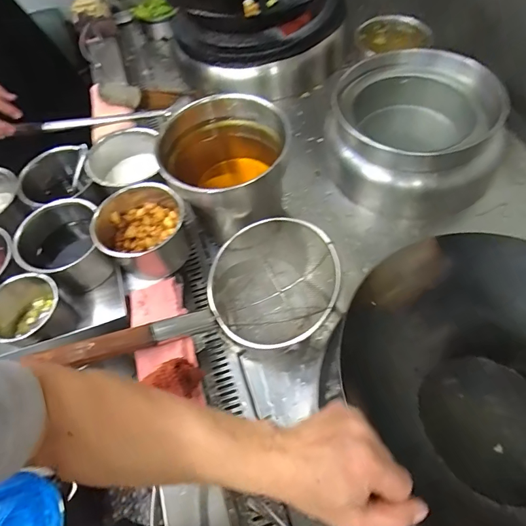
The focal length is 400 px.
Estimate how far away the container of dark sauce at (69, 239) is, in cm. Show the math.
Opposite edges: (15, 261), (113, 262)
Real span ≈ 18.5 cm
Apparent span = √((113 − 15)² + (262 − 261)²) = 98 px
Depth = focal length × real span ÷ apparent span = 400 × 18.5 ÷ 98 = 75.5 cm
